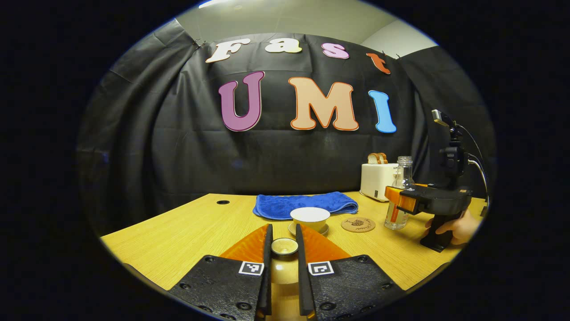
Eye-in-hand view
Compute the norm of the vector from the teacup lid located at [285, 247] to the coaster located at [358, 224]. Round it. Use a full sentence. The vector from the teacup lid located at [285, 247] to the coaster located at [358, 224] has a length of 11 inches.
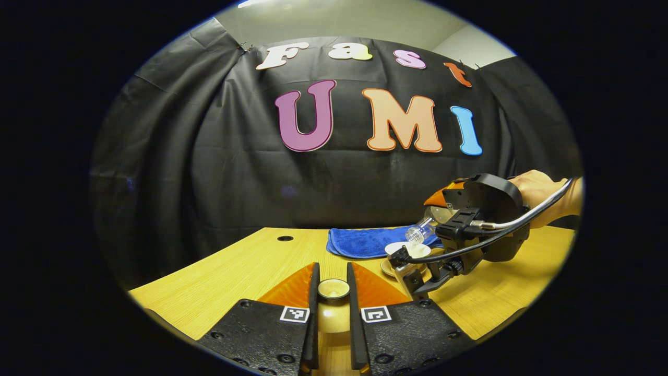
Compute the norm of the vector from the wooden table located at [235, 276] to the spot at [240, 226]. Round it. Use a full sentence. The vector from the wooden table located at [235, 276] to the spot at [240, 226] has a length of 17 inches.
